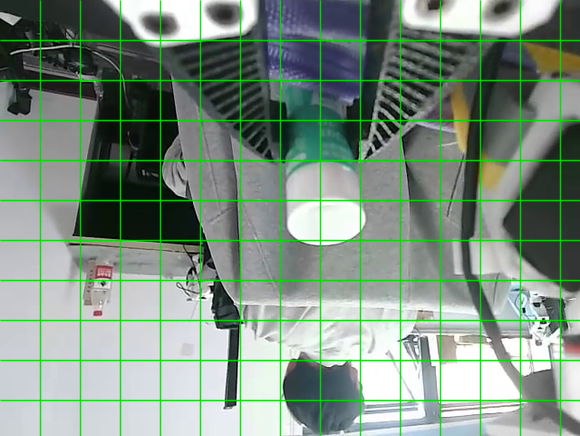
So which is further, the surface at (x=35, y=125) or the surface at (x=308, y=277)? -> surface at (x=35, y=125)
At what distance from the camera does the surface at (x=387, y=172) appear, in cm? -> 57
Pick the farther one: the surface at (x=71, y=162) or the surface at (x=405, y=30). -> surface at (x=71, y=162)
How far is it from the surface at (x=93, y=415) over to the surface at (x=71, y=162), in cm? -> 92
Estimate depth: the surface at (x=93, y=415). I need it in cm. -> 146
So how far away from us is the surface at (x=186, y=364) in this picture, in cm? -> 164
